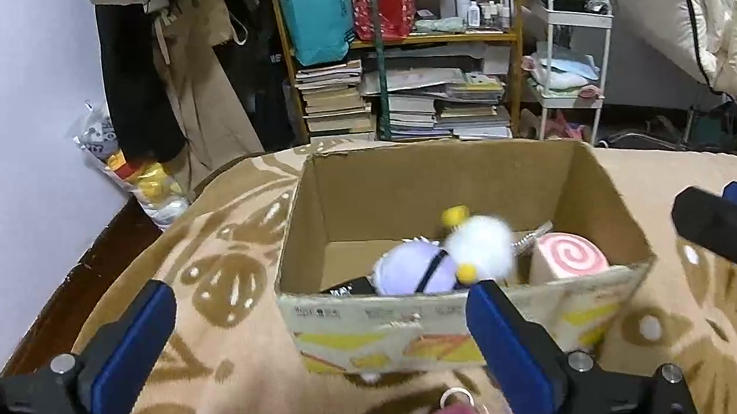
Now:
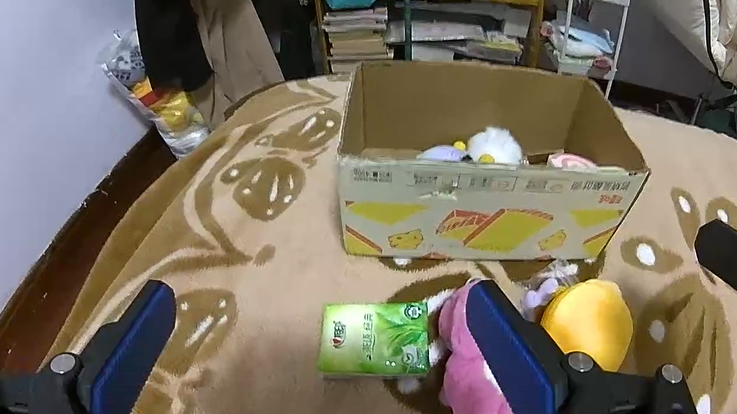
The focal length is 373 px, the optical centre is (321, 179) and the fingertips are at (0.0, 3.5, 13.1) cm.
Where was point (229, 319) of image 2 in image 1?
out of view
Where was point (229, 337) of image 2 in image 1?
out of view
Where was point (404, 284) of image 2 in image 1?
[372, 405]
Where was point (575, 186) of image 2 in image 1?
[565, 295]
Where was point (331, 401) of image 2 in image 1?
out of view
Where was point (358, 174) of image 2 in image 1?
[300, 311]
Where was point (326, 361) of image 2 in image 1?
out of view
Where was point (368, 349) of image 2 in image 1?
out of view
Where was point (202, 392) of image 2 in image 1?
out of view
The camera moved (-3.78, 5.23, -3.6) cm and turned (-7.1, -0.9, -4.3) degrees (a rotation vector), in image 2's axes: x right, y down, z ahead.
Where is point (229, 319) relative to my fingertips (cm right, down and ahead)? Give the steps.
In image 1: out of view, so can't triangulate
Depth: about 29.1 cm
Right of the camera: about -7.7 cm
Down from the camera: about 11.8 cm
From the fingertips = (right, down, depth) - fingertips = (-7.7, 11.8, 29.1) - (0.0, 3.5, 13.1) = (-7.7, 8.3, 16.0) cm
Between the fingers? no
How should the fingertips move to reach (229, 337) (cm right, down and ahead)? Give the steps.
In image 1: out of view, so can't triangulate
Depth: about 27.6 cm
Right of the camera: about -7.4 cm
Down from the camera: about 12.8 cm
From the fingertips = (right, down, depth) - fingertips = (-7.4, 12.8, 27.6) - (0.0, 3.5, 13.1) = (-7.4, 9.3, 14.5) cm
Between the fingers? no
